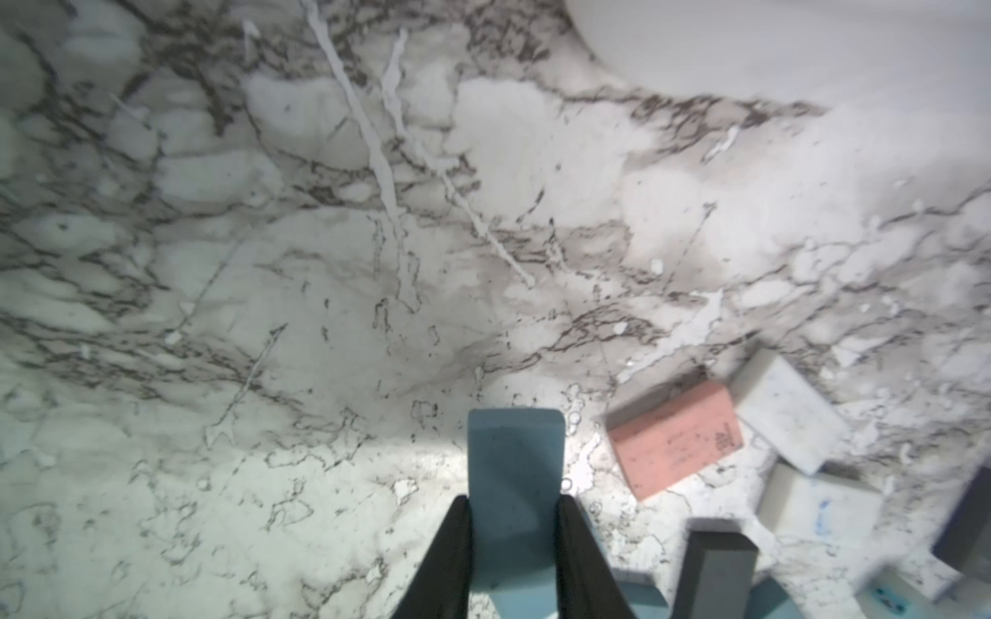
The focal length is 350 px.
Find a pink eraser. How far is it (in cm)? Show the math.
Position in the image: (675, 438)
Edges: (620, 468), (733, 410)
Apparent size = sqrt((733 - 620)**2 + (468 - 410)**2) = 127 px
Physical size ~ 4.2 cm
Distance from the camera = focal length * physical size / apparent size = 350 * 4.2 / 127 = 11.6 cm
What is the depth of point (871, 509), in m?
0.134
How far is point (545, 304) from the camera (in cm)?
11.2
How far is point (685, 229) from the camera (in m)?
0.113
